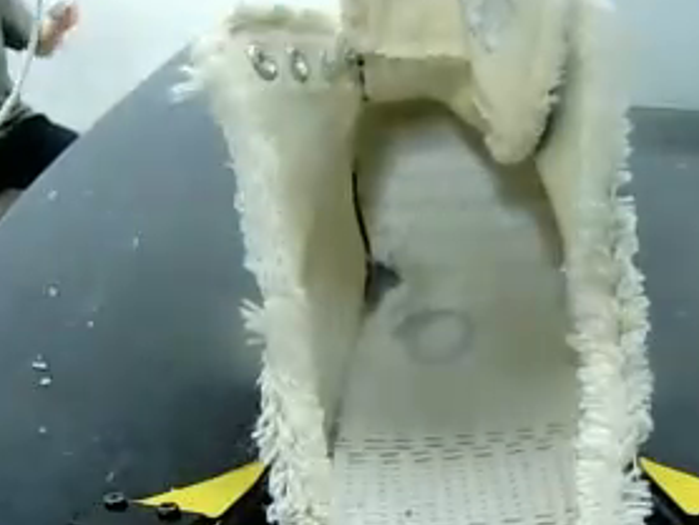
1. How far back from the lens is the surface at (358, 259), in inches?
6.1 in.
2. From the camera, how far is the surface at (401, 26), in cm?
15.3 cm.
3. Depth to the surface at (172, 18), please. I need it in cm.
141.2 cm.
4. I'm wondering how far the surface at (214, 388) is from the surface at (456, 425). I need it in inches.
2.8 in.
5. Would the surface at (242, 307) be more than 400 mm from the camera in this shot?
Nope.
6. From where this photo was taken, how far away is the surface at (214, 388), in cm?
15.1 cm.
